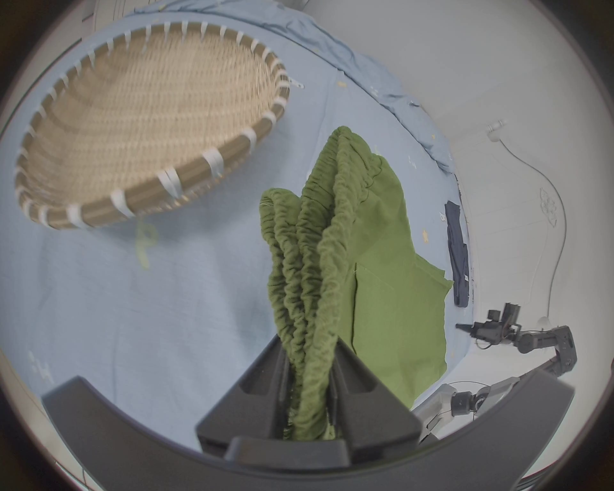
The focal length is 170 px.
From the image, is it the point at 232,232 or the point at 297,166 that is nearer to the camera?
the point at 232,232

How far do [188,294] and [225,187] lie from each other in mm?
106

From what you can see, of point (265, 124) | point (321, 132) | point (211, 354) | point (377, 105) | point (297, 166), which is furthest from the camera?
point (377, 105)

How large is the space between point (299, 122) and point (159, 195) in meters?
0.231

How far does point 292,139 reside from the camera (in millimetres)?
203

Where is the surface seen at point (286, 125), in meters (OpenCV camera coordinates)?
(-0.030, -0.172, 0.203)

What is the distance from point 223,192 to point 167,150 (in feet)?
0.249

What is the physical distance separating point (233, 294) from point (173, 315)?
0.056m

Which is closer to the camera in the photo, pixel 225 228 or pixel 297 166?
pixel 225 228

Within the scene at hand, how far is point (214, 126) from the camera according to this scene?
0.142m

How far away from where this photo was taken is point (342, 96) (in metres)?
0.309

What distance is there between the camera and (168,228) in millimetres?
119

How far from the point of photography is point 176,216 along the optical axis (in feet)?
0.405

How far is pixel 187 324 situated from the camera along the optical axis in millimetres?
114

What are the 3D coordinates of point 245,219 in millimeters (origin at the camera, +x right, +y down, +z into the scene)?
(-60, -26, 156)

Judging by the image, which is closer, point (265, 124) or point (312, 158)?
point (265, 124)

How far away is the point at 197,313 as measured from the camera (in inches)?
4.74

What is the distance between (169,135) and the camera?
4.78 inches

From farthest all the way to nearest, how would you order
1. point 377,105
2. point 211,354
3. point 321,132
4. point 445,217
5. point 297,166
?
point 445,217, point 377,105, point 321,132, point 297,166, point 211,354

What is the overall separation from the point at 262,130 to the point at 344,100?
36.1cm

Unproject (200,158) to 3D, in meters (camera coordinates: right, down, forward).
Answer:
(-0.057, -0.047, 0.073)

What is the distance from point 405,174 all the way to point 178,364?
1.798 ft

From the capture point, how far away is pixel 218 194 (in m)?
0.146
